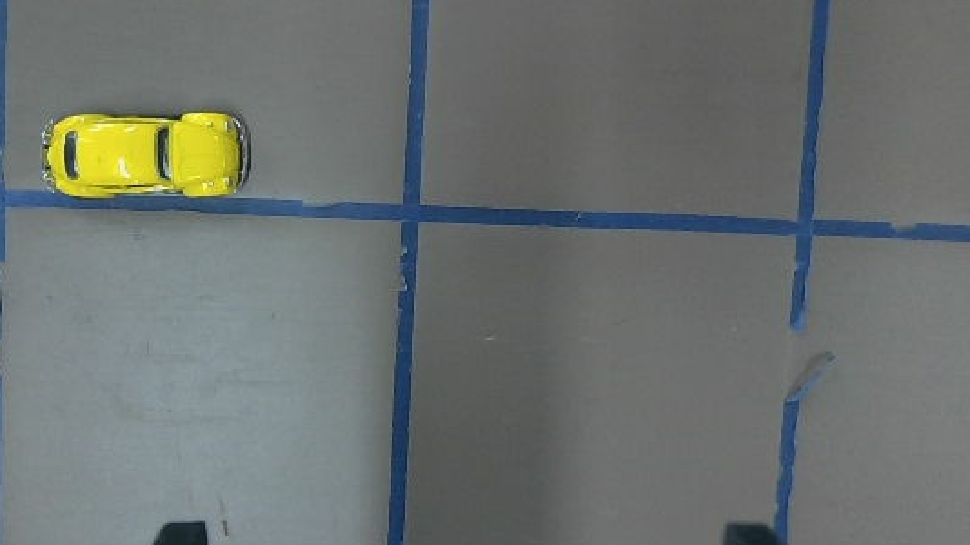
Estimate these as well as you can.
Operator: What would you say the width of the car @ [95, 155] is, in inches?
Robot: ~1.6 inches
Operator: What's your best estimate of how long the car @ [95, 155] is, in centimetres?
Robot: ~11.1 centimetres
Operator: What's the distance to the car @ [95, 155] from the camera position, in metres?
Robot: ~0.453 metres
